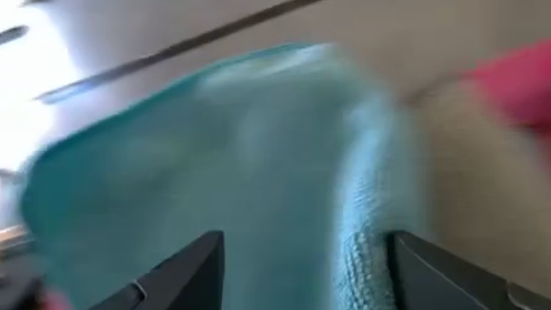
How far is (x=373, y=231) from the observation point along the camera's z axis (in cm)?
11.1

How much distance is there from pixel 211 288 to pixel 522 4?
5.297 ft

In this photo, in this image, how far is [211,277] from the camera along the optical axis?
0.088m

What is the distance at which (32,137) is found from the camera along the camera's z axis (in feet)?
6.188

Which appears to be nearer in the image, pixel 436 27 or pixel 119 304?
pixel 119 304

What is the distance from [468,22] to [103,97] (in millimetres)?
1496

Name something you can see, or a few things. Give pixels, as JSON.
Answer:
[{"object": "light blue towel", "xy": [245, 202]}]

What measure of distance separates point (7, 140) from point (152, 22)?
2.917ft

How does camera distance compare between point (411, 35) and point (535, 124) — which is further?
point (411, 35)

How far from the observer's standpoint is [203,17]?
75.86 inches

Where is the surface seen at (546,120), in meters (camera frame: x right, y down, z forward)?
(0.128, -0.016, 0.194)

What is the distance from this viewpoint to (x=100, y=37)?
2.130 m

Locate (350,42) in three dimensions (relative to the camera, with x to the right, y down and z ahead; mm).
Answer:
(274, -410, 1542)

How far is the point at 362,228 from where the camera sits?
0.112m

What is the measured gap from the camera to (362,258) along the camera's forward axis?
0.107 metres

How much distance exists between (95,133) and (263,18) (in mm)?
1669

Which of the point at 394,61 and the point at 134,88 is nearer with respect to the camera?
the point at 394,61

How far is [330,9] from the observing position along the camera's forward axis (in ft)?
5.490
